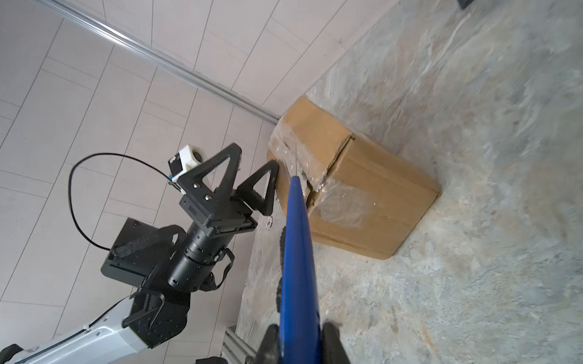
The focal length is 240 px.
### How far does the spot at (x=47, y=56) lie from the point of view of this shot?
70.9 centimeters or so.

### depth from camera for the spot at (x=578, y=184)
Maybe 20.5 centimeters.

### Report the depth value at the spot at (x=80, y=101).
72.4 centimeters, roughly.

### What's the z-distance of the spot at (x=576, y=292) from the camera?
Somewhere near 18.4 centimeters.

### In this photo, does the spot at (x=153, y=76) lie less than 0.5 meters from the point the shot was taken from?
Nope.

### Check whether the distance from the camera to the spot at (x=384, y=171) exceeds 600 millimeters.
Nope.

